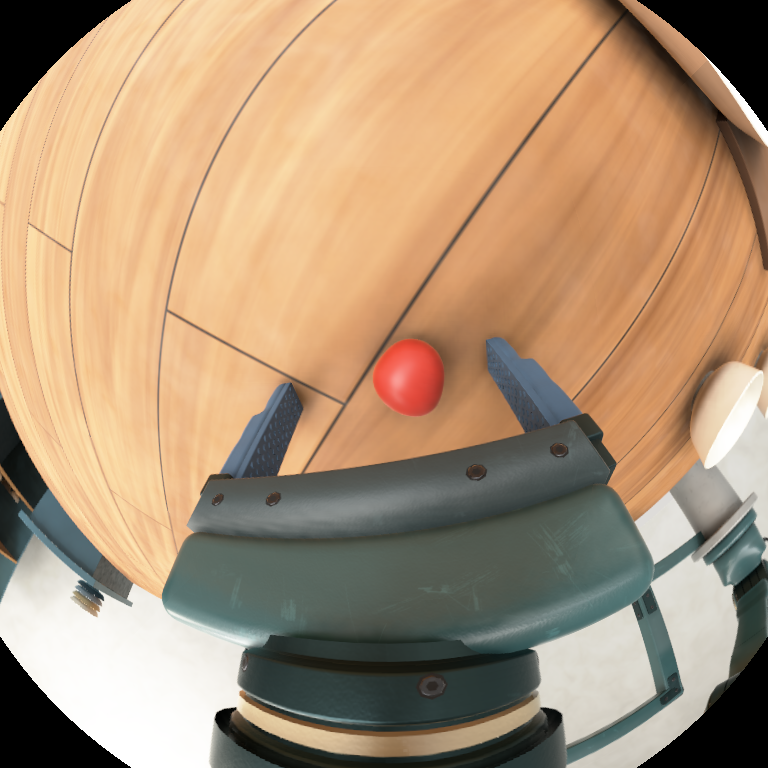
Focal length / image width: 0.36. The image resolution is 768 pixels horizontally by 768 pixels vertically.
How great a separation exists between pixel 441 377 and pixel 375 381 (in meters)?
0.030

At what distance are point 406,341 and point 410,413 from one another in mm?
33

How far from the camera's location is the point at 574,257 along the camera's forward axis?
0.114 m

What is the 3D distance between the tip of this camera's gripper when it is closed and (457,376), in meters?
0.039

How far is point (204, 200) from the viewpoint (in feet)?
0.328

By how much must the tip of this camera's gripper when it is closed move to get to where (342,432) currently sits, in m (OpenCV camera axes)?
(-0.029, 0.036, 0.022)

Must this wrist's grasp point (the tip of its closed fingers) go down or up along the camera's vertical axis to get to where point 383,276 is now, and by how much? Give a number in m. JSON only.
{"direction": "up", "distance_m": 0.047}

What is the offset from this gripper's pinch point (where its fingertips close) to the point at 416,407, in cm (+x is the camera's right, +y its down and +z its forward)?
(1.2, 1.5, -3.1)

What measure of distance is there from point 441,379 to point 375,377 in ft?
0.100

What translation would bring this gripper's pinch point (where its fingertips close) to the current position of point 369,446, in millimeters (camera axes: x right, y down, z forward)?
(-12, 46, 28)

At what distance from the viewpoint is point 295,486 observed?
66 millimetres

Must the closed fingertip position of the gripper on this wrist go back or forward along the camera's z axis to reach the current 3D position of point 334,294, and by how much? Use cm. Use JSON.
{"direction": "back", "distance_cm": 2.3}

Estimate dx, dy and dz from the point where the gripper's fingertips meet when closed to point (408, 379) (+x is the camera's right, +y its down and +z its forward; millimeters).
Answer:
(8, 3, -35)

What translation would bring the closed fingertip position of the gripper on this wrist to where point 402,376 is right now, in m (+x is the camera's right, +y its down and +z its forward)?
(0.005, 0.001, -0.035)

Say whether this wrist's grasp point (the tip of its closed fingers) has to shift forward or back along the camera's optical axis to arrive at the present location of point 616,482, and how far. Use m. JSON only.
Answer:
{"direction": "forward", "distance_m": 0.066}

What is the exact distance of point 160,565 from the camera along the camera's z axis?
454 mm

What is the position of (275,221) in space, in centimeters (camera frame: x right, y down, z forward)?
(-5.2, -7.8, 11.0)

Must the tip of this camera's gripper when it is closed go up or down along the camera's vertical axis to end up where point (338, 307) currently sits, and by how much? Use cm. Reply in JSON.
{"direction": "up", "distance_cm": 3.4}

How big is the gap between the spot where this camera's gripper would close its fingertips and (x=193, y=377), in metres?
0.130

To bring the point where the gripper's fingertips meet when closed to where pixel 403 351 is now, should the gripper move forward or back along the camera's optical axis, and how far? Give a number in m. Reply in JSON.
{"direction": "back", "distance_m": 0.031}
